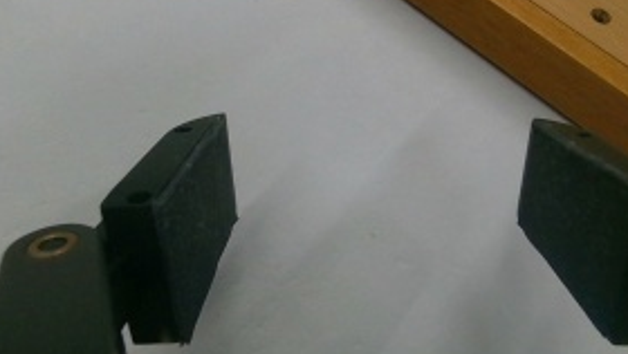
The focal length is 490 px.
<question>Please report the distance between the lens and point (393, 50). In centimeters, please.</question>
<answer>About 15.0 cm.</answer>
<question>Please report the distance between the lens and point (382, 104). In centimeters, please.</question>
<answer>About 14.1 cm.</answer>
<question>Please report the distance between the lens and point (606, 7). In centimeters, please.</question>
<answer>About 13.2 cm.</answer>
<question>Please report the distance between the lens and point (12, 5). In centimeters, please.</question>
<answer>About 14.8 cm.</answer>
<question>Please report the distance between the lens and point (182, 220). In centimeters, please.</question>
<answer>About 7.9 cm.</answer>
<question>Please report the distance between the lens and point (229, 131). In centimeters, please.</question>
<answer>About 13.3 cm.</answer>
